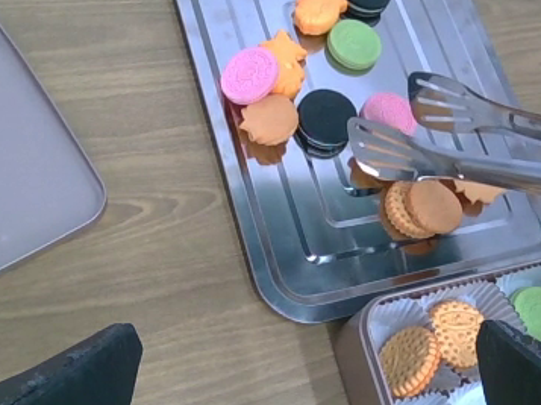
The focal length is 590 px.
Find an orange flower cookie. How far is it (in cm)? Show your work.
Pixel: (318, 8)
Edges: (296, 8), (346, 8)
Size in pixels = 346 - 296 = 50 px
Physical size ≈ 4.1 cm
Distance = focal length * physical size / size in pixels = 590 * 4.1 / 50 = 48.4 cm
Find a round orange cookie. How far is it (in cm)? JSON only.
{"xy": [409, 357], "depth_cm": 36.9}
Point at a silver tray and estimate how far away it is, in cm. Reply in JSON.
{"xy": [323, 255], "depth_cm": 41.5}
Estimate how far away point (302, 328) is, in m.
0.393
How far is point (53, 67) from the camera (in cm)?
40.6
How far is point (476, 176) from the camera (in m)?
0.341
